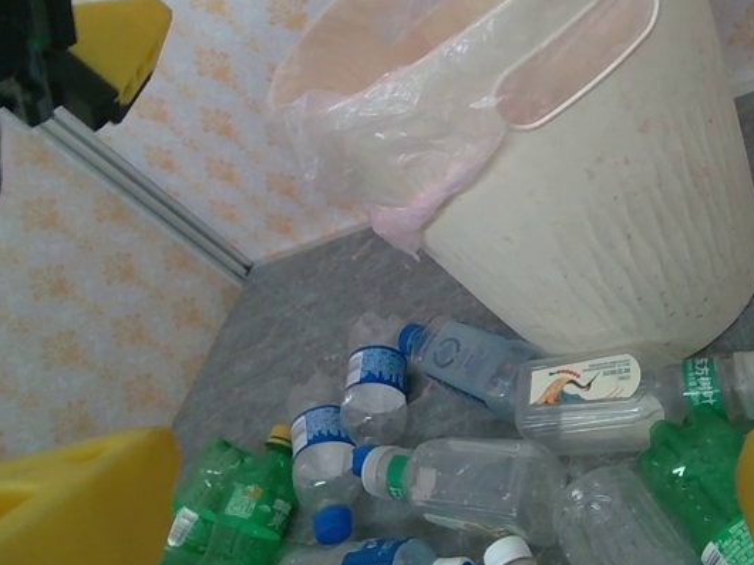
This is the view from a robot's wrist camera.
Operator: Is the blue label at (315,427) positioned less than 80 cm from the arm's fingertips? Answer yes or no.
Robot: Yes.
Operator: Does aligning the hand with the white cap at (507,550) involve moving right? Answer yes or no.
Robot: Yes.
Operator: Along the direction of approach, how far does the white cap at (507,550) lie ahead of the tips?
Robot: 0.160 m.
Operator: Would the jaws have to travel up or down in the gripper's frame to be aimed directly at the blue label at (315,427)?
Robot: Down.
